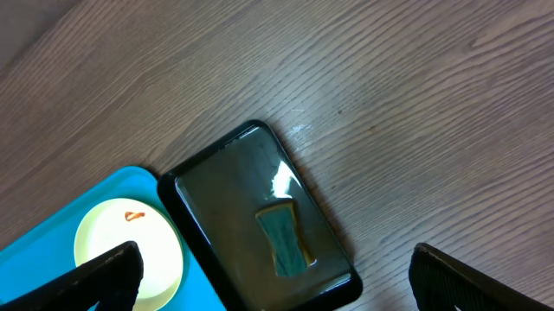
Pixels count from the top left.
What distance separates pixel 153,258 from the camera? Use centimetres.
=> 44.1 cm
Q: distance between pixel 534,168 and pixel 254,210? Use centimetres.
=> 35.9 cm
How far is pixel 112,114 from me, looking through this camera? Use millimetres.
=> 435 mm
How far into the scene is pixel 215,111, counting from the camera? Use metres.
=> 0.407 m
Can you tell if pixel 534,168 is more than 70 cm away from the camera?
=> Nope
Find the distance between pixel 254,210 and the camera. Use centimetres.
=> 40.7 cm
